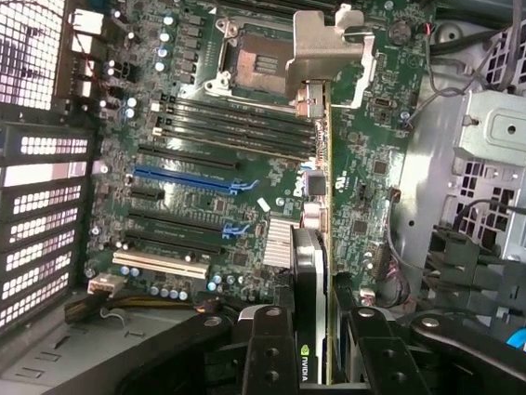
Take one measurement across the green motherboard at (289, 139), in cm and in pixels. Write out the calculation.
Real span: about 28.2 cm
Endpoints: (101, 108), (403, 159)
Span in pixels = sqrt((403 - 101)^2 + (159 - 108)^2) = 306 px
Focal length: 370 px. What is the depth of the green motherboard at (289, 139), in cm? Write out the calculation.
Depth = focal length * real span / span in pixels = 370 * 28.2 / 306 = 34.1 cm
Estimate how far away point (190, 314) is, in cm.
33.7
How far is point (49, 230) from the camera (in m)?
0.29
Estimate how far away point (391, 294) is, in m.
0.35
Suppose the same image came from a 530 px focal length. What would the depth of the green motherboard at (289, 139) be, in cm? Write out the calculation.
Depth = focal length * real span / span in pixels = 530 * 28.2 / 306 = 48.8 cm
